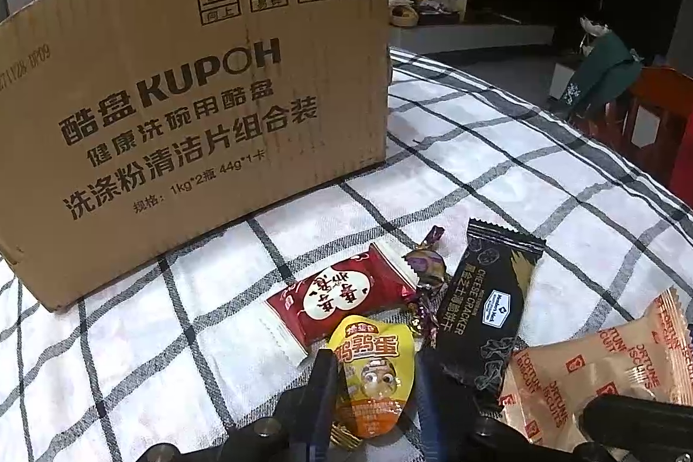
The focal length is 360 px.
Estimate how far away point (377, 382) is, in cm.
12.0
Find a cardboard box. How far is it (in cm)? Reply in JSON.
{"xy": [202, 80], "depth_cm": 12.5}
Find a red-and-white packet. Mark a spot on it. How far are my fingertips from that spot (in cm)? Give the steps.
Where the fingertips would meet: pixel (374, 363), depth: about 13.1 cm
Red-and-white packet: pixel (371, 281), depth: about 14.3 cm
Forward = object depth - fingertip depth = 14.3 - 13.1 = 1.2 cm
Right of the fingertips: about -0.1 cm
Down from the fingertips: about -3.0 cm
Total distance = sqrt(forward^2 + right^2 + down^2) = sqrt(1.2^2 + (-0.1)^2 + (-3.0)^2) = 3.2 cm
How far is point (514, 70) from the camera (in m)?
2.383
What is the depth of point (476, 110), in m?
0.288
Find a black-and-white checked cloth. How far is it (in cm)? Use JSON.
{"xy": [130, 382], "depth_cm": 13.0}
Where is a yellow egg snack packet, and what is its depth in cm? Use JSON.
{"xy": [374, 352], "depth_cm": 12.7}
